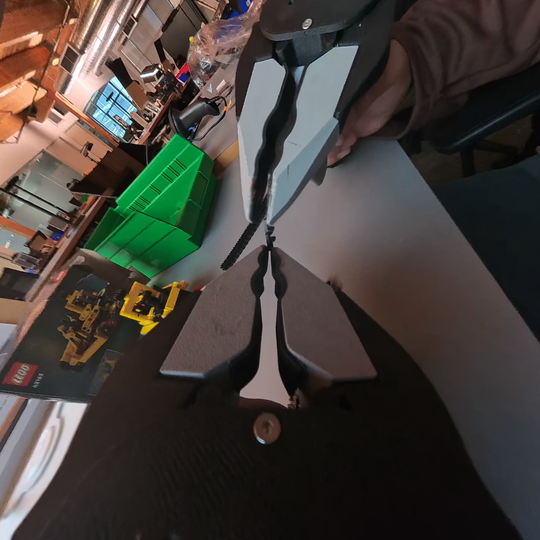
Which one is less deep in the scene, point x=67, y=270 or point x=431, y=171? -> point x=67, y=270
Distance of point x=357, y=464 relative to point x=67, y=249? In cm, please. Digits only. -> 204.4
Tell me whether point x=357, y=464 is closer to the camera than point x=367, y=85. Return a boolean. -> true
